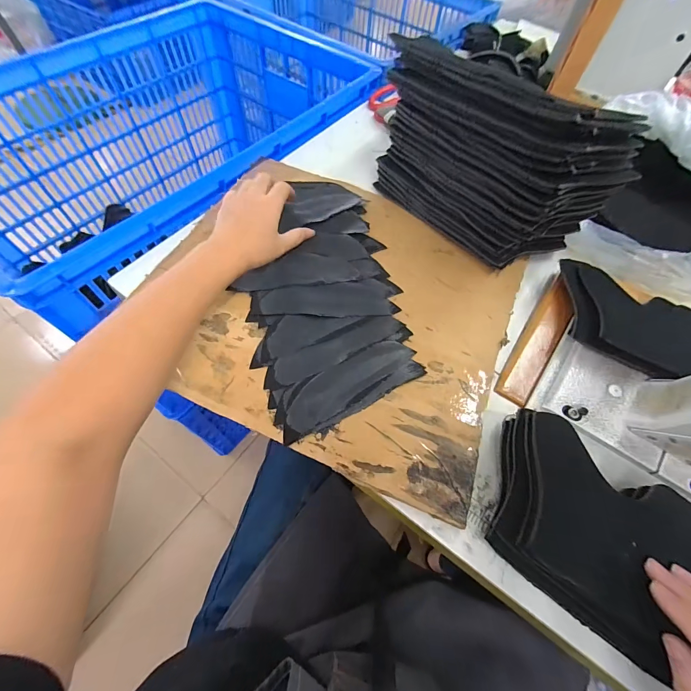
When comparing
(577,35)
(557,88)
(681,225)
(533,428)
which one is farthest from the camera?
(557,88)

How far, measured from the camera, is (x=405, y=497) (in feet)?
0.935

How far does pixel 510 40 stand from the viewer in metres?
0.710

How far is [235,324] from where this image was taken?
14.10 inches

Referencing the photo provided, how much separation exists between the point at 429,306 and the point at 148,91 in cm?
79.3

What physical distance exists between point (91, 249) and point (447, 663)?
0.627 m

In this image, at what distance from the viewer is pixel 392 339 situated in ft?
1.156

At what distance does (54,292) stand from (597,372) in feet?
1.872

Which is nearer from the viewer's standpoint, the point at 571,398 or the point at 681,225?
the point at 571,398

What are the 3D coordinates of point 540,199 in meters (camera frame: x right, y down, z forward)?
(0.182, -0.136, 0.314)

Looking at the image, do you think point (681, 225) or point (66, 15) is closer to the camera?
point (681, 225)

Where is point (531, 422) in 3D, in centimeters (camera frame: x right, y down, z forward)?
(15.7, 6.5, 28.3)

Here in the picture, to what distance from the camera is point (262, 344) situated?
1.132 feet

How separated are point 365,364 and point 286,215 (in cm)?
21.7

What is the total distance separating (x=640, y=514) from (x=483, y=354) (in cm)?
17.3

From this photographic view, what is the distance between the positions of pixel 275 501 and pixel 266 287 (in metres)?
0.266

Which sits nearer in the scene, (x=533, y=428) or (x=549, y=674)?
(x=533, y=428)

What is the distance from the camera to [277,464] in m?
0.449

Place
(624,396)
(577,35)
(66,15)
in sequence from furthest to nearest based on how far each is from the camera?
1. (66,15)
2. (577,35)
3. (624,396)

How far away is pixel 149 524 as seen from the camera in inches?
36.06

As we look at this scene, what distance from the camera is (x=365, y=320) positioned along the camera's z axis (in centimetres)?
36.1

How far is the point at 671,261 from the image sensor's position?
34.6 centimetres

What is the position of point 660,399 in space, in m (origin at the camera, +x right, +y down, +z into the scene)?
(0.276, 0.047, 0.295)
